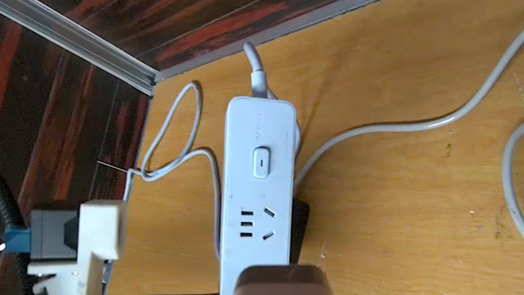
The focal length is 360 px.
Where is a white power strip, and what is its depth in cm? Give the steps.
Location: (261, 121)
Opposite edges: (221, 200), (291, 204)
Apparent span = sqrt((291 - 221)**2 + (204 - 200)**2) = 70 px
True span ~ 4.4 cm
Depth = focal length * true span / apparent span = 360 * 4.4 / 70 = 22.6 cm
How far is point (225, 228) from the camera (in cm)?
23.1
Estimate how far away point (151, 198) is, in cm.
63.9
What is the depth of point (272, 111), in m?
0.23
